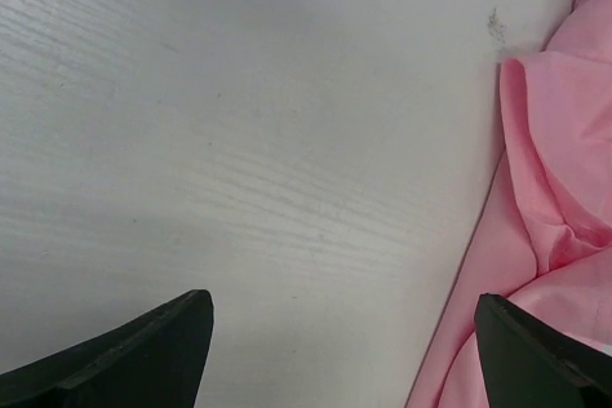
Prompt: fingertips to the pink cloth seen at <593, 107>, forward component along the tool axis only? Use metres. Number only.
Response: 0.190

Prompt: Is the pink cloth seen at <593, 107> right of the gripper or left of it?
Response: right

